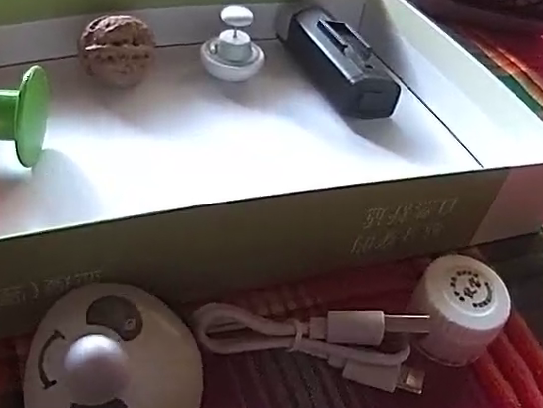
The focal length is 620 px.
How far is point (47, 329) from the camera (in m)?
0.136
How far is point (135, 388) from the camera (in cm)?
12.9
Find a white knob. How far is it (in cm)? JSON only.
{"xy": [234, 48], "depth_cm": 23.2}
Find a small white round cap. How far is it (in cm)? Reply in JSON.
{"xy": [463, 301], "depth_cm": 15.5}
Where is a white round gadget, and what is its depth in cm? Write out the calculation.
Pixel: (108, 377)
Opposite edges: (24, 398), (200, 349)
Apparent size = √((200 - 24)² + (398 - 349)²) = 183 px
Physical size ≈ 4.1 cm
Distance from the camera = focal length × physical size / apparent size = 620 × 4.1 / 183 = 13.9 cm
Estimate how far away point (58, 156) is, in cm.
20.4
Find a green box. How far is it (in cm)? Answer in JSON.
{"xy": [113, 267], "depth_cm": 14.5}
